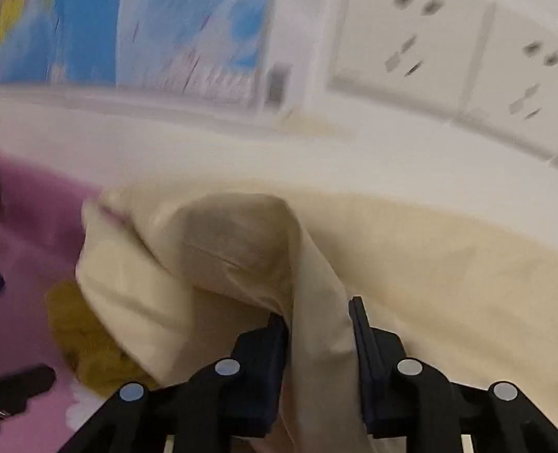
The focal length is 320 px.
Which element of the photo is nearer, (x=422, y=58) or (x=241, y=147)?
(x=422, y=58)

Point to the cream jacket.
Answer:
(232, 268)

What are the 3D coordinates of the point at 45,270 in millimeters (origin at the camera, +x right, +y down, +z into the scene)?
(-236, 42, 258)

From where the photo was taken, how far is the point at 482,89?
0.17 metres

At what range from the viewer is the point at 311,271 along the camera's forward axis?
4.48 inches

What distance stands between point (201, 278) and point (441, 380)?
111 mm

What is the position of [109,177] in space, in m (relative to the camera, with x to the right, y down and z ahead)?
(-0.184, -0.053, 0.309)

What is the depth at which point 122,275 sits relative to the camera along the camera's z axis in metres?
0.14

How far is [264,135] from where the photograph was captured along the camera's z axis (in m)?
0.24

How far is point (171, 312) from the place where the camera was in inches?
5.43

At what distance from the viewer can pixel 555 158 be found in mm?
170

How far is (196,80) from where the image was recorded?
0.23 metres

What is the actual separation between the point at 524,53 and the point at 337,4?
135 mm

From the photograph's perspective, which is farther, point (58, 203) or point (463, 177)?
point (58, 203)

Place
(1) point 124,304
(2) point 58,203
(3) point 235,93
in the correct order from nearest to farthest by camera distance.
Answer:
(1) point 124,304 < (3) point 235,93 < (2) point 58,203

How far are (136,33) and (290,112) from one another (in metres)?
0.17

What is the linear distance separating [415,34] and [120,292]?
0.23m

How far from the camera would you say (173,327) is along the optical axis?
135 mm
